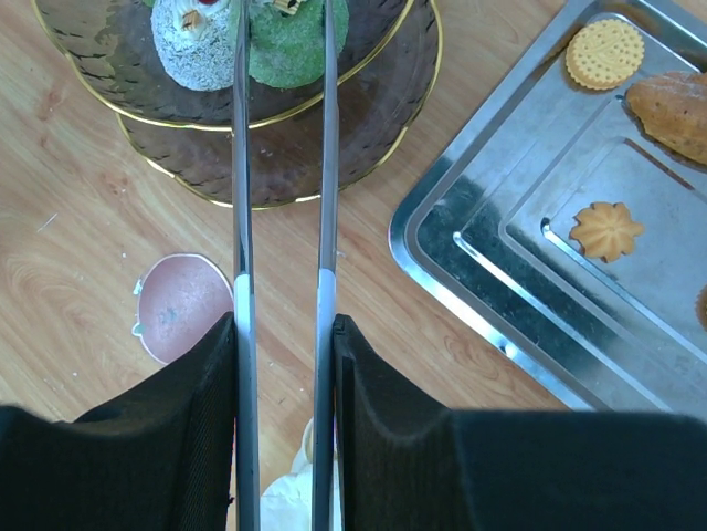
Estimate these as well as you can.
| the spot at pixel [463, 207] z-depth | 355mm |
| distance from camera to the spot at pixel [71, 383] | 357mm |
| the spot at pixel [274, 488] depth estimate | 287mm |
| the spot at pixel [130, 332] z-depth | 358mm |
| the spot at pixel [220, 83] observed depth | 229mm |
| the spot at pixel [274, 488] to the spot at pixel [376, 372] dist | 228mm |
